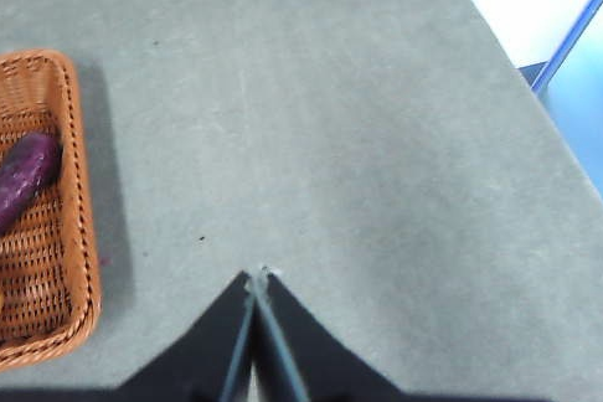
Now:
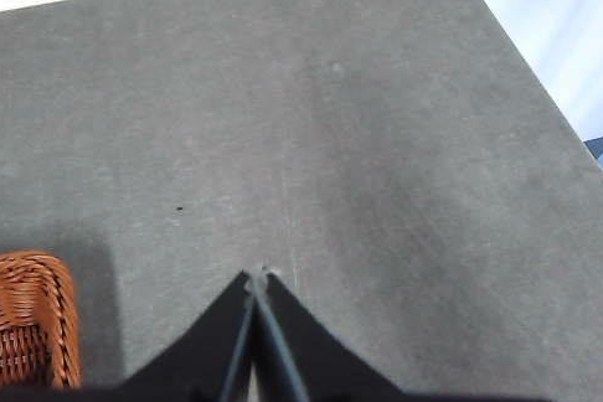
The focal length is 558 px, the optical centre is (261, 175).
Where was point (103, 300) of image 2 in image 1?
[98, 101]
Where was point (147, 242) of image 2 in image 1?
[130, 64]
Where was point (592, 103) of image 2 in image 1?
[536, 23]
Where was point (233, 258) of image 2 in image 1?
[196, 75]
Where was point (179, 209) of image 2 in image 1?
[155, 43]
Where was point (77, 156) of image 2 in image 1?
[76, 7]
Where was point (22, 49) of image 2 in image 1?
out of view
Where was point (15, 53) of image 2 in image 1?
out of view
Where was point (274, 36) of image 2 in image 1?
out of view
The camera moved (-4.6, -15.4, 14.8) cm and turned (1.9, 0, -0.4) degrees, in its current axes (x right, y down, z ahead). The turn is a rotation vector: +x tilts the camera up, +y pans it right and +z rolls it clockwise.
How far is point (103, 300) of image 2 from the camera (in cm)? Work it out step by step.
Same point in image 1: (98, 101)
Lens distortion: small
Corrected for the turn = (98, 101) rotated by (-1.9, 0, 0.4) degrees = (99, 119)
Disparity in y = 119 - 300 = -181 px
Pixels from centre = 119 - 175 = -56 px
Depth = (focal length · move down - pixels from centre · move ahead) / disparity = (558 · (-15.4) - (-56) · 14.8) / (-181) = (-8593.2 - (-828.8)) / (-181) = -7764.4 / (-181) = 42.9 cm
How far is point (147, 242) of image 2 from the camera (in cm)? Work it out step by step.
Same point in image 1: (130, 64)
Lens distortion: small
Corrected for the turn = (130, 64) rotated by (-1.9, 0, 0.4) degrees = (131, 82)
Disparity in y = 82 - 242 = -160 px
Pixels from centre = 82 - 175 = -93 px
Depth = (focal length · move down - pixels from centre · move ahead) / disparity = (558 · (-15.4) - (-93) · 14.8) / (-160) = (-8593.2 - (-1376.4)) / (-160) = -7216.8 / (-160) = 45.1 cm
